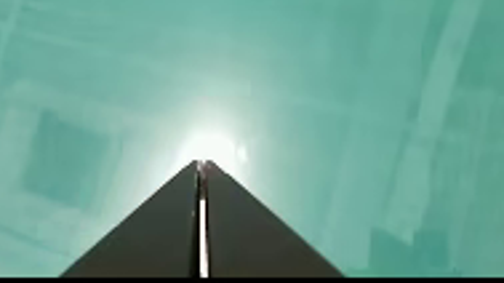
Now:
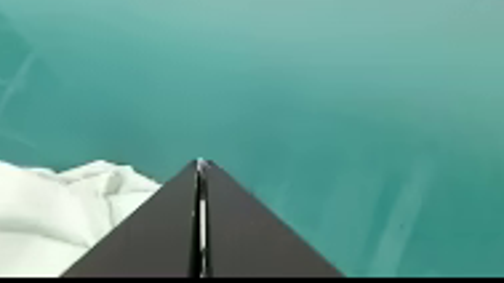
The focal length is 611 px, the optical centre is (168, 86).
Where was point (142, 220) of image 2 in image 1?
on the gripper
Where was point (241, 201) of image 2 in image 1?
on the gripper
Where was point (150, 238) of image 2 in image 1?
on the gripper
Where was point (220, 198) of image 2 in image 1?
on the gripper
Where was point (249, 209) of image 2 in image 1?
on the gripper
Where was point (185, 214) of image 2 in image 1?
on the gripper
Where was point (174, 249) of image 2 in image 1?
on the gripper
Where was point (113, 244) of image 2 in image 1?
on the gripper
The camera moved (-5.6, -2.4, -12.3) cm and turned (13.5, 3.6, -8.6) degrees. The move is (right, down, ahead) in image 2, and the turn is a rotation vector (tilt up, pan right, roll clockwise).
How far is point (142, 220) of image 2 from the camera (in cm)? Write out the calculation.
Match in image 1: it moves with the camera, so can't triangulate
Depth ≈ 12.7 cm
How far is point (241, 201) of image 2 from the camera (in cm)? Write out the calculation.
Match in image 1: it moves with the camera, so can't triangulate
Depth ≈ 13.9 cm
